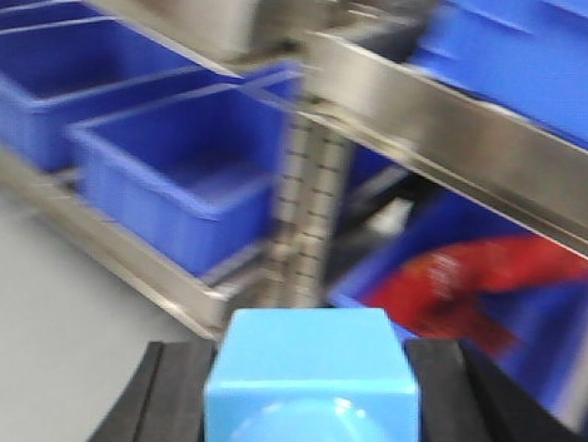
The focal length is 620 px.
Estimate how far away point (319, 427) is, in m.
0.093
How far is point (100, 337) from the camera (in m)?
1.477
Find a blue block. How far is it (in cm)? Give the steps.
Position in the image: (313, 401)
Opposite edges: (205, 424), (418, 424)
Apparent span = 418 - 205 = 213 px
True span ~ 3.3 cm
Distance from the camera = focal length * true span / apparent span = 620 * 3.3 / 213 = 9.6 cm
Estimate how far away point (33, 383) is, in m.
1.366
